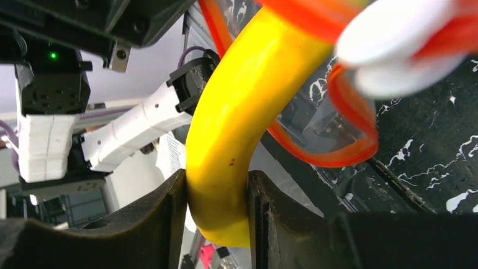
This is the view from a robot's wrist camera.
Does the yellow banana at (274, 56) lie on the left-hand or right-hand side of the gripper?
right
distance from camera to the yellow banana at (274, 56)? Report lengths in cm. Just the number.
9.5
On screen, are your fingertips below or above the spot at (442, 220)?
above
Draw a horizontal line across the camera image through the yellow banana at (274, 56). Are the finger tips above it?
no
